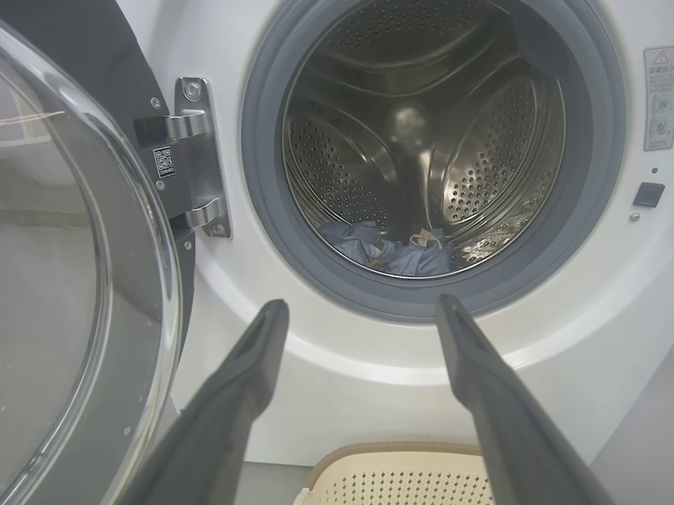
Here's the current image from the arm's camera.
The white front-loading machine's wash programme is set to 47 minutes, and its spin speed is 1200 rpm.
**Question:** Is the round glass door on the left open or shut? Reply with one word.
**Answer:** Open

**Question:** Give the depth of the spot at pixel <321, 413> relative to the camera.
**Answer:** Its depth is about 48.5 cm.

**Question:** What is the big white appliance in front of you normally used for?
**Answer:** Washing clothes

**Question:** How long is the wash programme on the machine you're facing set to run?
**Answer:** The wash programme is set to run for 47 minutes.

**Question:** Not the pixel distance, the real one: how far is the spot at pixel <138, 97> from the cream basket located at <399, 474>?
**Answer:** About 53.0 cm apart.

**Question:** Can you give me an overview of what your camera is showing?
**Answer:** I'm facing the front of a white washing machine, with its round glass door swung out to the left. Some bluish fabric lies at the bottom of the metal drum, and a cream basket with small holes is partly visible below. My two grey gripper fingers reach in from the bottom of the view.

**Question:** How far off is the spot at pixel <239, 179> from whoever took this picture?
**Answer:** About 34.4 cm.

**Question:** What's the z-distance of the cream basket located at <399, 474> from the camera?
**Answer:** Estimated at 46.8 cm.

